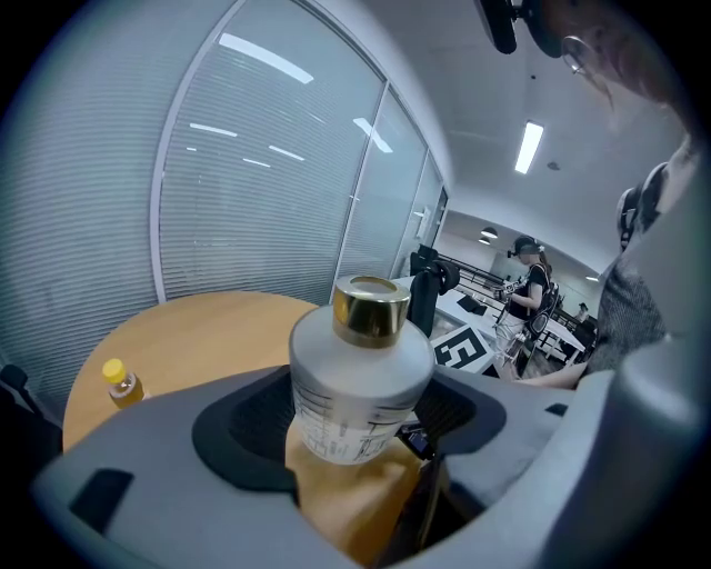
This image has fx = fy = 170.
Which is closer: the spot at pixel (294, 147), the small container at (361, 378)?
It looks like the small container at (361, 378) is nearer.
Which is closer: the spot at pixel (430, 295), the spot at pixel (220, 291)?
It looks like the spot at pixel (220, 291) is nearer.
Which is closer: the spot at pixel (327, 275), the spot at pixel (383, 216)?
It looks like the spot at pixel (327, 275) is nearer.
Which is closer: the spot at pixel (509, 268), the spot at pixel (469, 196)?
It looks like the spot at pixel (469, 196) is nearer.
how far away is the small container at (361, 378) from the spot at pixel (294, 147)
About 0.980 m, straight-line.
